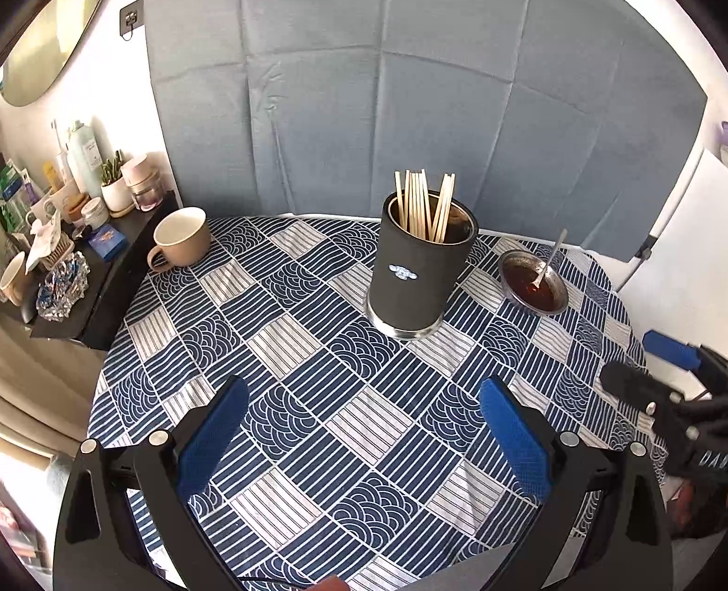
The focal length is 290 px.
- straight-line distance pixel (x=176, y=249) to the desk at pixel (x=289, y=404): 291 mm
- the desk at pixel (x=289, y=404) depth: 308 mm
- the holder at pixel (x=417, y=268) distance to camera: 289 mm
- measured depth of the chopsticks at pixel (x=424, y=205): 329 mm
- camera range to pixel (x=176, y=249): 372 mm
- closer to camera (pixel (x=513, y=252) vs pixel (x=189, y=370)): Pixel (x=189, y=370)
